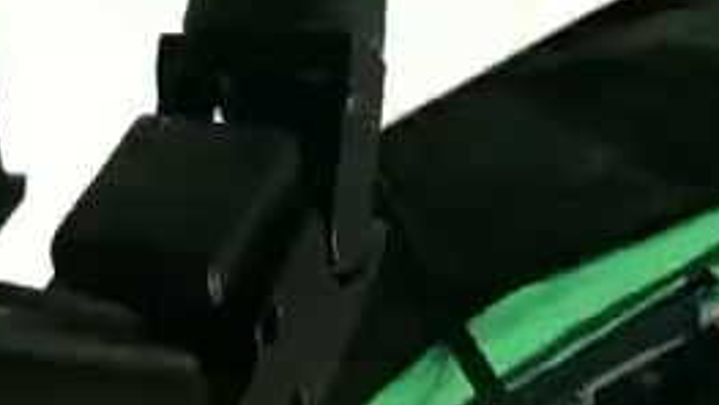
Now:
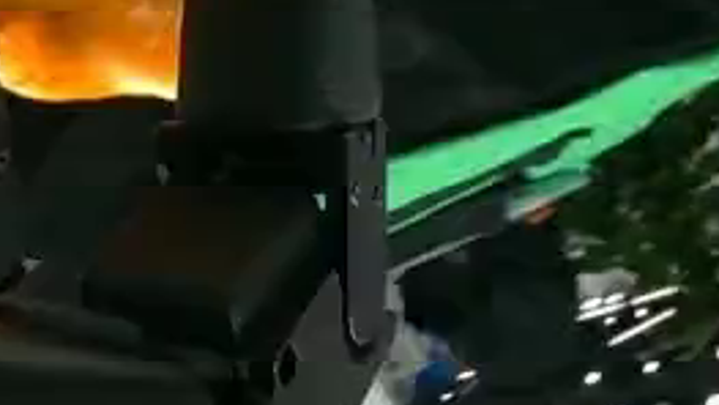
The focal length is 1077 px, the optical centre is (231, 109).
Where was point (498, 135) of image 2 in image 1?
[680, 235]
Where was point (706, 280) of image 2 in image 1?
out of view
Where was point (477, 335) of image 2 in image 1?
out of view
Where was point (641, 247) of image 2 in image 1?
out of view
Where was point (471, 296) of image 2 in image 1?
out of view
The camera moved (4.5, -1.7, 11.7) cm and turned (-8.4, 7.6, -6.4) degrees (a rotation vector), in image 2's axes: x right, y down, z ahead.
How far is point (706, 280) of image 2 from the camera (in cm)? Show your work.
Match in image 1: out of view, so can't triangulate
Estimated depth ≈ 377.0 cm
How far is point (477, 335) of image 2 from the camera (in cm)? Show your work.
Match in image 1: out of view, so can't triangulate
Estimated depth ≈ 330.3 cm
